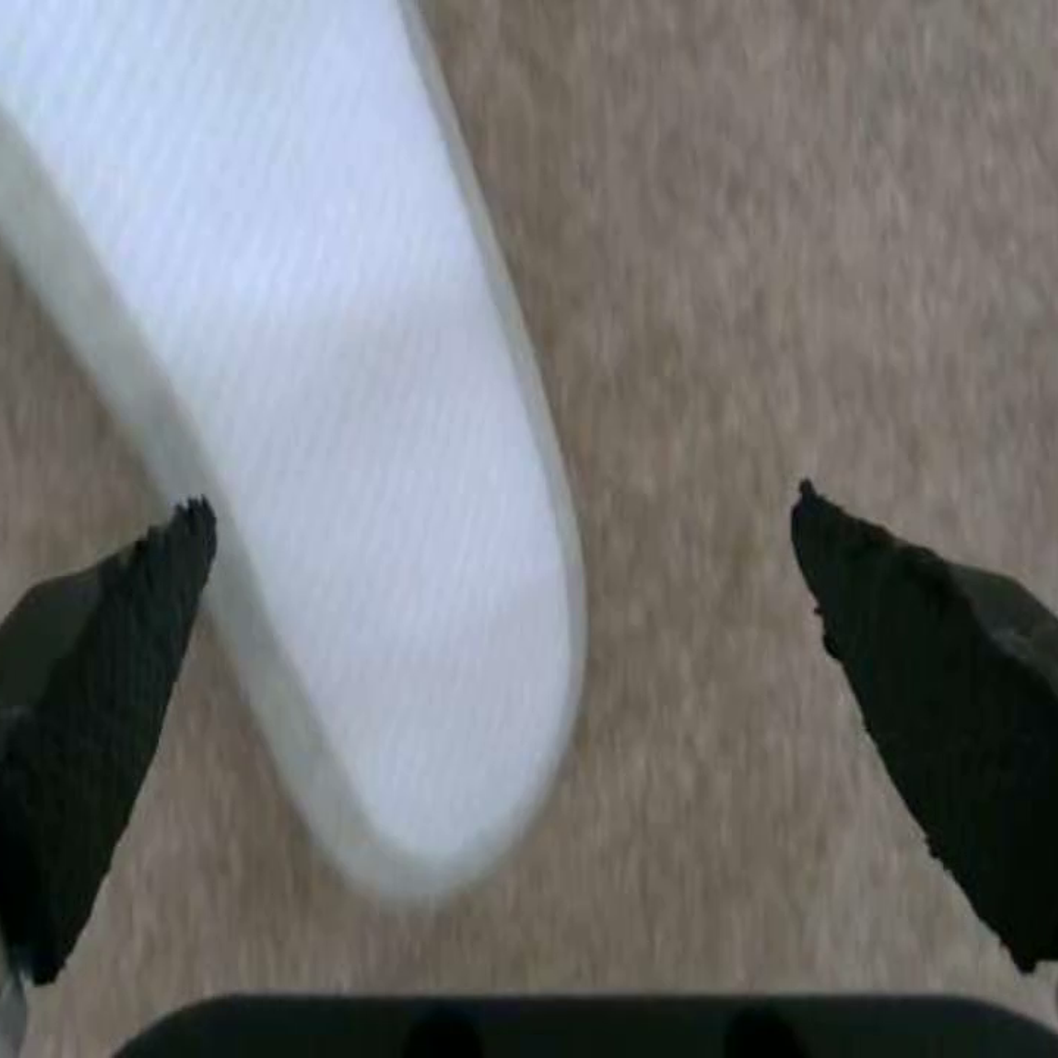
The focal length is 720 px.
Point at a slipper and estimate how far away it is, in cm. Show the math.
Location: (334, 368)
Opposite edges: (139, 450), (498, 248)
Size in pixels = sqrt((498 - 139)**2 + (450 - 248)**2) = 412 px
Physical size ~ 9.1 cm
Depth = focal length * physical size / size in pixels = 720 * 9.1 / 412 = 15.9 cm
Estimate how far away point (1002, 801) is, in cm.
7.9
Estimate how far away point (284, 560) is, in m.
0.142
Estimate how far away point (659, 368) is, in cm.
19.9
